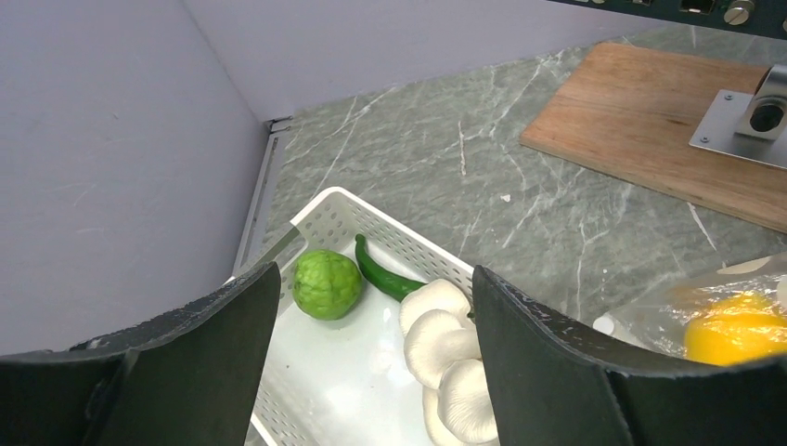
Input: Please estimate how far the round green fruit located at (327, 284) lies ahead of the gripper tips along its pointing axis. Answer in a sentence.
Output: Depth-wise, along the approach, the round green fruit located at (327, 284) lies in front of the fingers by 12.4 cm.
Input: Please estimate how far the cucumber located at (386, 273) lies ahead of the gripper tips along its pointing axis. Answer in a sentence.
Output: For the fingertips to be even with the cucumber located at (386, 273), the arm must advance 15.0 cm.
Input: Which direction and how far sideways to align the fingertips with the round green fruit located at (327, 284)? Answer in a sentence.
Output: To be in line with the round green fruit located at (327, 284), the fingertips should slide 6.0 cm left.
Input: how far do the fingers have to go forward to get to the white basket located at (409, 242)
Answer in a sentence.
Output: For the fingertips to be even with the white basket located at (409, 242), the arm must advance 15.4 cm.
